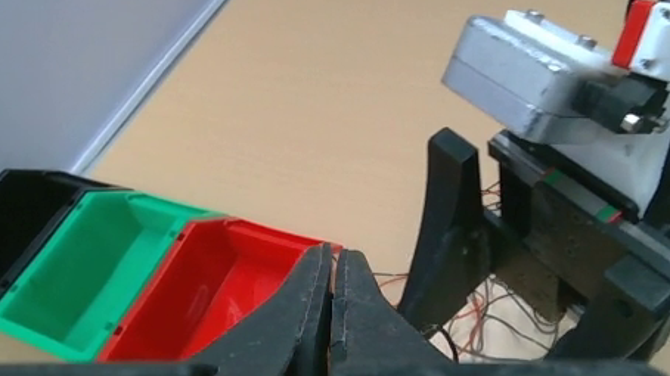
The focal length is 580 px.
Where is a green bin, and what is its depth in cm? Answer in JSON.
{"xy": [80, 283], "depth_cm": 53.8}
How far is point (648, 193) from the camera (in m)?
0.186
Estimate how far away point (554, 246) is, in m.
0.220
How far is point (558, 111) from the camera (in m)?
0.155
